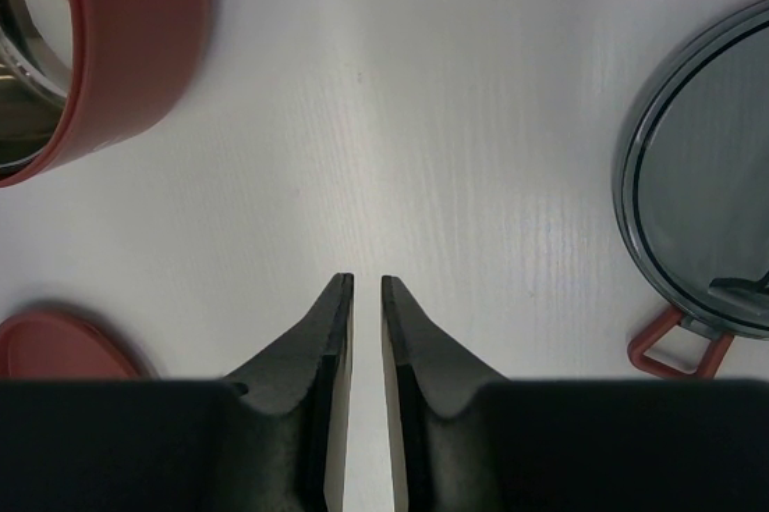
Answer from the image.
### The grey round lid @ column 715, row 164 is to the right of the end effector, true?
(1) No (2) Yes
2

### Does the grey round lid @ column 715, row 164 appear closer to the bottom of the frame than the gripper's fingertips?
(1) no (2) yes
1

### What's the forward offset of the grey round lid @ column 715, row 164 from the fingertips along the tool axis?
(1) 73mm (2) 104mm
1

